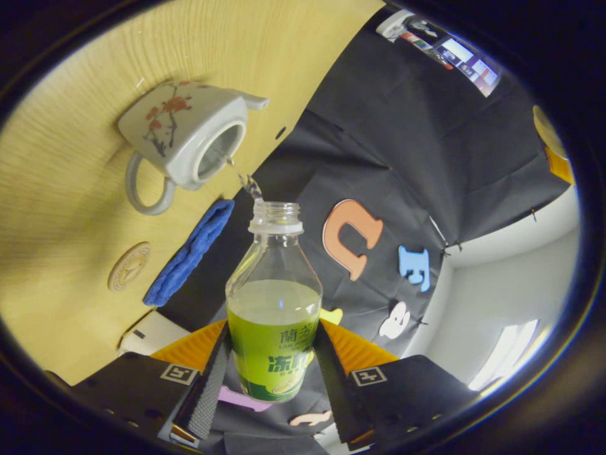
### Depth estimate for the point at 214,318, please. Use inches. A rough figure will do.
23

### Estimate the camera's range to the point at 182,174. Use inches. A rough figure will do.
3

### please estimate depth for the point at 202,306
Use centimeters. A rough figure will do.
57

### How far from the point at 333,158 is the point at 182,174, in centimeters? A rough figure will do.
94

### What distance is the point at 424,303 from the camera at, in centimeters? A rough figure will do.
116

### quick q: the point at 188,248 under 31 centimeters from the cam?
nope

